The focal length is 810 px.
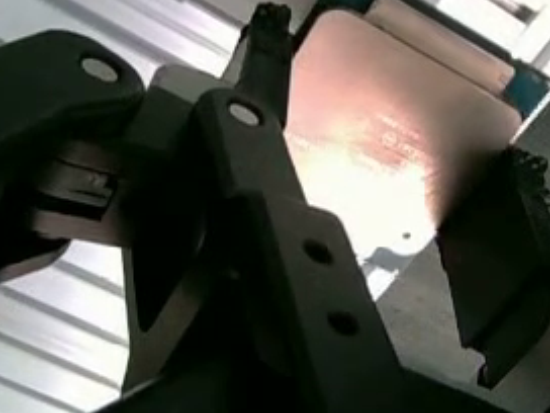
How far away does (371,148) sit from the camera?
0.146 meters

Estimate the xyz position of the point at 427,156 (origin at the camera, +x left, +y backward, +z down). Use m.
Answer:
(-0.028, -0.146, -0.009)

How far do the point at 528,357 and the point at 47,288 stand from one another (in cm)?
44.6

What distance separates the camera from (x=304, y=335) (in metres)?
0.074

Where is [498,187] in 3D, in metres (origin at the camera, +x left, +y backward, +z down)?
(-0.041, -0.143, -0.003)

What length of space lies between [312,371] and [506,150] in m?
0.088

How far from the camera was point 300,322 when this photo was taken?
75 mm

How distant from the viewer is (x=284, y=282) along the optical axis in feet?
0.260

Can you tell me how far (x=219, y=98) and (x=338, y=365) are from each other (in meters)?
0.049

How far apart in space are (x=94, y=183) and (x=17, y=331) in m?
0.472

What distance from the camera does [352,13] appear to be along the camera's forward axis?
13.2 cm

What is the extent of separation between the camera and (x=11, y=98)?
0.306 feet

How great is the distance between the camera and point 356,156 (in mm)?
147

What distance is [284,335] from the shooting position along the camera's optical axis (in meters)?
0.075

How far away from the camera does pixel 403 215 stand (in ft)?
0.505

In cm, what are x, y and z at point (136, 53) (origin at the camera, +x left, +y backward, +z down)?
(7.2, -42.4, -8.0)

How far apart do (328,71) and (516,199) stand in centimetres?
3.9
